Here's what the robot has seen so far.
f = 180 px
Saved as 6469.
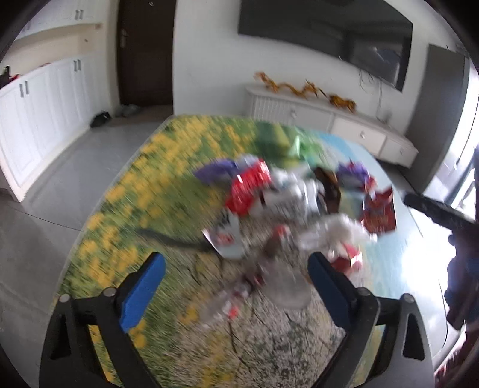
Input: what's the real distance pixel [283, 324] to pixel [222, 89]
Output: 151.0 cm
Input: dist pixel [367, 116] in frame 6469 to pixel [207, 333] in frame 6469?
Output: 192.9 cm
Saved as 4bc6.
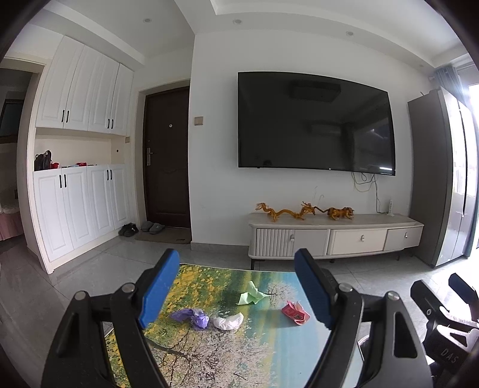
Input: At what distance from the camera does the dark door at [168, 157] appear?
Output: 234.3 cm
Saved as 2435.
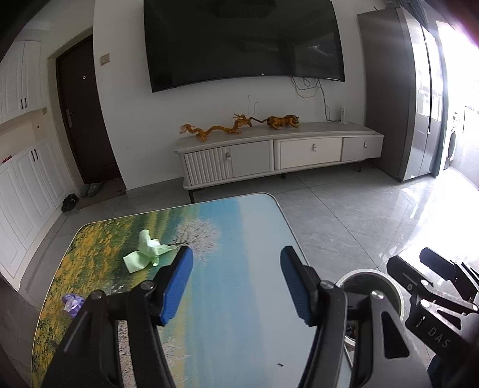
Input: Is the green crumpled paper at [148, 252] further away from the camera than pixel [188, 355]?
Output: yes
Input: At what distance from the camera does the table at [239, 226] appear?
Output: 36.3 cm
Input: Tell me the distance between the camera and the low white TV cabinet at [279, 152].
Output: 121.9 cm
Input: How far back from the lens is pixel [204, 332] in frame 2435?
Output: 19.6 cm
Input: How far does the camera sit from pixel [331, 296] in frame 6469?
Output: 7.2 cm
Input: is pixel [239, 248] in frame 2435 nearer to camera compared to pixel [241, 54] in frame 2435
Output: yes
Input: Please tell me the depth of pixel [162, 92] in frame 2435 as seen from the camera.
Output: 107.4 cm
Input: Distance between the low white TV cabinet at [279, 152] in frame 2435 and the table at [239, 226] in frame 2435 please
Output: 98.2 cm
